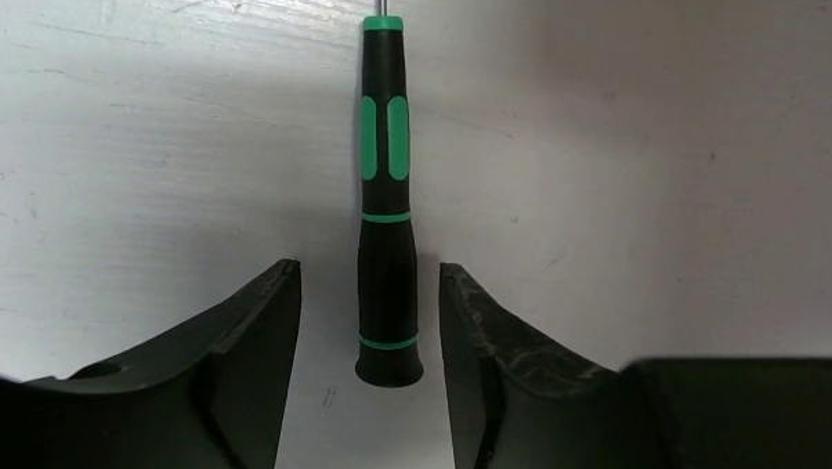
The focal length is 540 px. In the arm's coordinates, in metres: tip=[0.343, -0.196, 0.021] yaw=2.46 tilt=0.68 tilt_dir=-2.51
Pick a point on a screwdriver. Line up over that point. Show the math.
Screwdriver: pixel (387, 364)
Where the gripper would land: (368, 272)
Error right in the picture ≈ 0.005 m
Error up in the picture ≈ -0.025 m
Picture right, in the arm's axes = (cos(yaw), sin(yaw)) = (cos(2.46), sin(2.46)) = (-0.777, 0.630)
Picture up, in the arm's axes = (-sin(yaw), cos(yaw)) = (-0.630, -0.777)
Move = error right × picture right + error up × picture up = 0.005 × (-0.777, 0.630) + (-0.025) × (-0.630, -0.777) = (0.012, 0.023) m
New position = tip + move = (0.343, -0.196) + (0.012, 0.023) = (0.355, -0.173) m
Distance to move = √(0.012² + 0.023²) = 0.026 m
Lined up before moving (within 0.02 m)? 0.026 ≥ 0.02, so no
